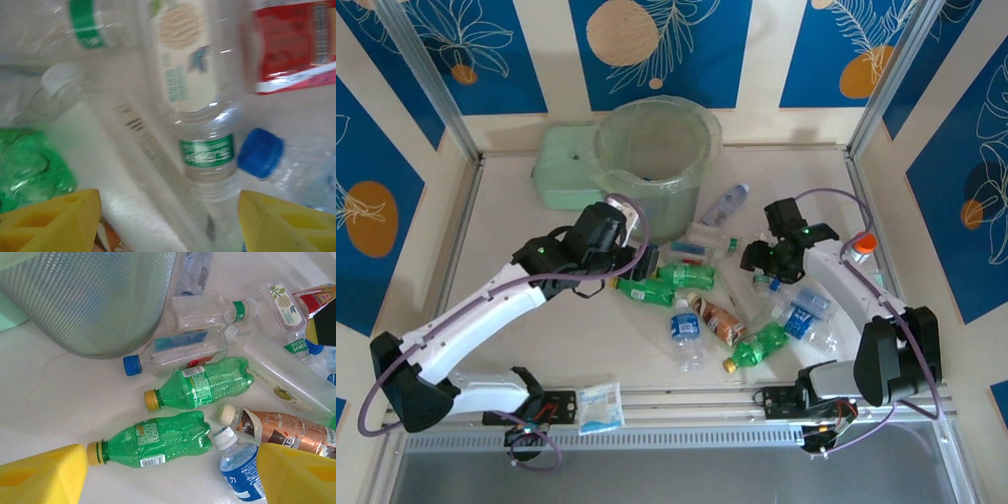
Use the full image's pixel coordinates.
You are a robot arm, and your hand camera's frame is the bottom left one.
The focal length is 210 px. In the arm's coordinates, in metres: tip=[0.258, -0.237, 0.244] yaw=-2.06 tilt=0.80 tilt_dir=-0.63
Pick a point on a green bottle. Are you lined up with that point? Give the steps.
Green bottle: at (157, 441)
Going straight down, the gripper lands at: (152, 452)
Gap right in the picture ~ 0.007 m
Gap up in the picture ~ 0.013 m
Picture right, in the arm's axes = (cos(yaw), sin(yaw)) = (cos(-2.06), sin(-2.06)) = (-0.470, -0.883)
Picture up, in the arm's axes = (-sin(yaw), cos(yaw)) = (0.883, -0.470)
Move = gap right * picture right + gap up * picture up = 0.007 * (-0.470, -0.883) + 0.013 * (0.883, -0.470) = (0.008, -0.012) m
New position = tip + move = (0.258, -0.237) + (0.008, -0.012) = (0.266, -0.249) m
Distance to move = sqrt(0.008**2 + (-0.012)**2) = 0.014 m
Lined up (within 0.02 m)? 0.014 < 0.02, so yes
